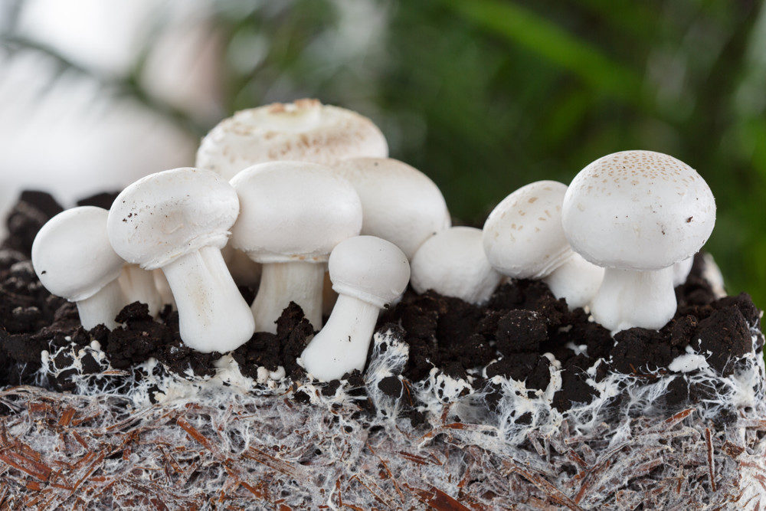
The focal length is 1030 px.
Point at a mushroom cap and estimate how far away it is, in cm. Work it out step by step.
Location: (289, 136)
Edges: (201, 144), (380, 130)
Size in pixels = sqrt((380 - 201)**2 + (144 - 130)**2) = 180 px
Physical size ~ 6.6 cm
Distance from the camera = focal length * physical size / size in pixels = 1030 * 6.6 / 180 = 37.8 cm
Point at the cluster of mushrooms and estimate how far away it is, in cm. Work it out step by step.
Location: (363, 237)
Edges: (37, 242), (708, 233)
Size in pixels = sqrt((708 - 37)**2 + (242 - 233)**2) = 671 px
Physical size ~ 20.6 cm
Distance from the camera = focal length * physical size / size in pixels = 1030 * 20.6 / 671 = 31.6 cm
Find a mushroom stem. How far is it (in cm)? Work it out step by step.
Location: (208, 302)
Edges: (187, 253), (230, 350)
Size in pixels = sqrt((230 - 187)**2 + (350 - 253)**2) = 106 px
Physical size ~ 3.2 cm
Distance from the camera = focal length * physical size / size in pixels = 1030 * 3.2 / 106 = 31.1 cm
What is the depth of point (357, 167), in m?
0.351
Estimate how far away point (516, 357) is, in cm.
31.0
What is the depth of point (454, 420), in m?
0.310
